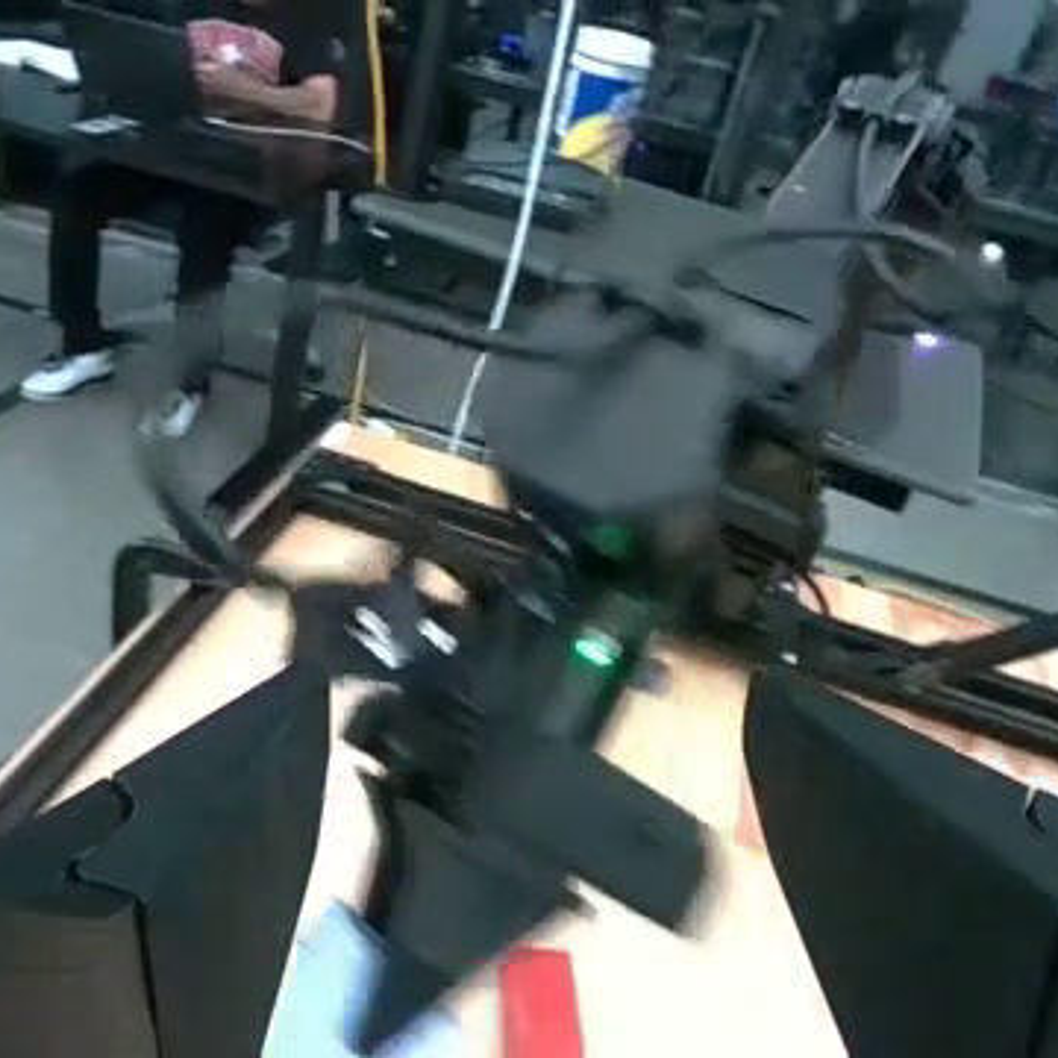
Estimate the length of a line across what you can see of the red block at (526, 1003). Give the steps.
Actual span ≈ 3.7 cm
Opposite edges: (501, 1003), (574, 1003)
Span in pixels = 574 − 501 = 73 px
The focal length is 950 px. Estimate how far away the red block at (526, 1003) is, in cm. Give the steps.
Distance = focal length × actual span ÷ span in pixels = 950 × 3.7 ÷ 73 = 48.2 cm
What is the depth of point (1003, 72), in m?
3.136
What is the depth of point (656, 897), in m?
0.234
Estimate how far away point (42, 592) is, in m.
1.982
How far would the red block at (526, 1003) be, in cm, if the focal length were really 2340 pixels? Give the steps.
Distance = focal length × actual span ÷ span in pixels = 2340 × 3.7 ÷ 73 = 118.6 cm
